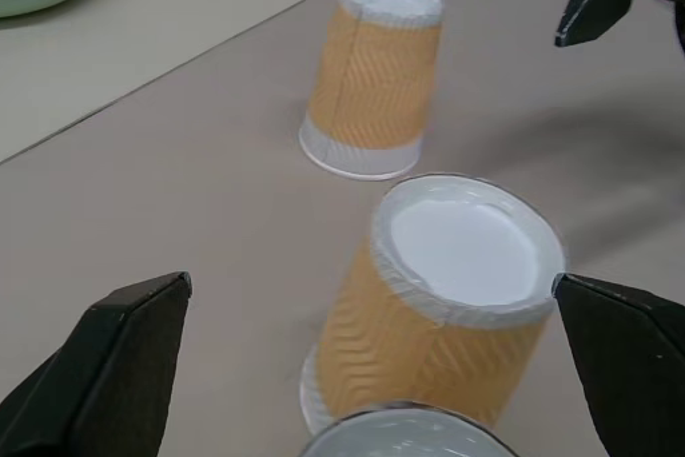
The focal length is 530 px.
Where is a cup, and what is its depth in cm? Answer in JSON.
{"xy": [443, 303], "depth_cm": 13.1}
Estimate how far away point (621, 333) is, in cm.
8.2
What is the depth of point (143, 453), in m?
0.08
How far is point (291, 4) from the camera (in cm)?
44.6
